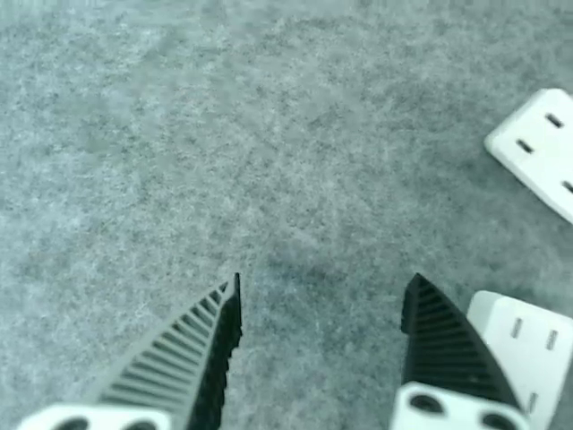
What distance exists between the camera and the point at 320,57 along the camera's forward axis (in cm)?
16.8

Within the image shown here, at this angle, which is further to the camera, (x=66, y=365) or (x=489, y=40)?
(x=489, y=40)

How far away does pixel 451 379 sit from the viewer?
0.081m

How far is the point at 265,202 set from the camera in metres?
0.159

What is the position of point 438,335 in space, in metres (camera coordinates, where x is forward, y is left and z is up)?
(0.094, -0.035, -0.028)

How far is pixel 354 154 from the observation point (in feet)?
0.535

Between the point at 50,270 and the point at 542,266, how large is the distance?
19.0cm

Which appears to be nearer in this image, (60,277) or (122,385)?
(122,385)

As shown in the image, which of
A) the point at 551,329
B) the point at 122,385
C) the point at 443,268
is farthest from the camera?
the point at 443,268

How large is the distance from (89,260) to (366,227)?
10.7cm

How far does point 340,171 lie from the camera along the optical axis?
0.162 metres

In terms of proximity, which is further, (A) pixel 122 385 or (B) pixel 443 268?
(B) pixel 443 268

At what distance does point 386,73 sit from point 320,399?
0.132 meters

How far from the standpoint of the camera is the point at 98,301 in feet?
0.499

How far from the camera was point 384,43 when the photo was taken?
17.1 cm

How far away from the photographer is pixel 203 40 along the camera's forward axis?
16.7 cm

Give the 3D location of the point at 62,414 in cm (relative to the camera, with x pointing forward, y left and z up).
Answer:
(7.2, 4.0, -3.6)

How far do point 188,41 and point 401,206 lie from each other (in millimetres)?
110

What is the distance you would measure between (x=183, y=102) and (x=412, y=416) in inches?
5.40

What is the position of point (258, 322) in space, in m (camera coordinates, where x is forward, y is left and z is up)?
(0.153, 0.010, -0.041)

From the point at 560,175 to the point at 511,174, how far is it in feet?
0.070

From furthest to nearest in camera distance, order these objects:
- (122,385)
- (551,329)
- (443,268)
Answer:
(443,268), (551,329), (122,385)

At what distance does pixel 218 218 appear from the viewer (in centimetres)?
15.8
